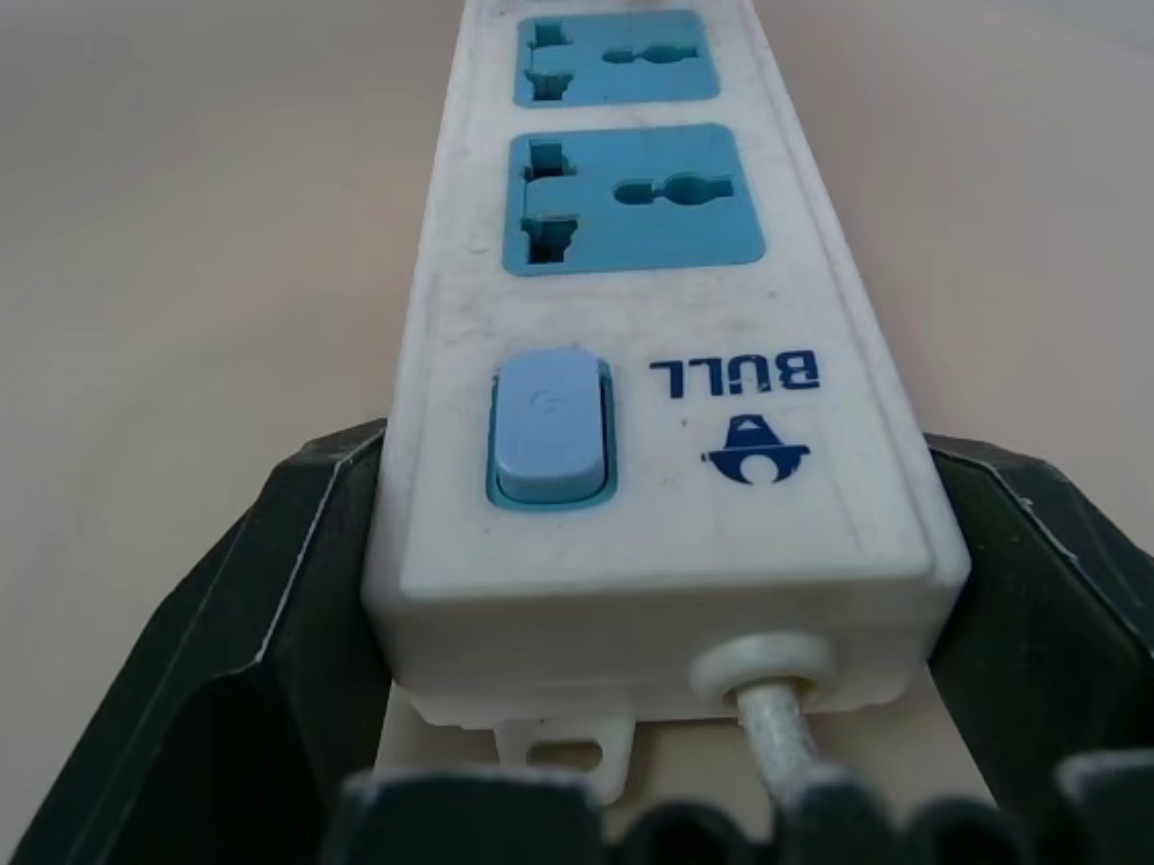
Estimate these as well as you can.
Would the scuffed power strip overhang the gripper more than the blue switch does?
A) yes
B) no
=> A
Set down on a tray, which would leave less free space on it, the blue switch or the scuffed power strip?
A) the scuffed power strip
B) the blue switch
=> A
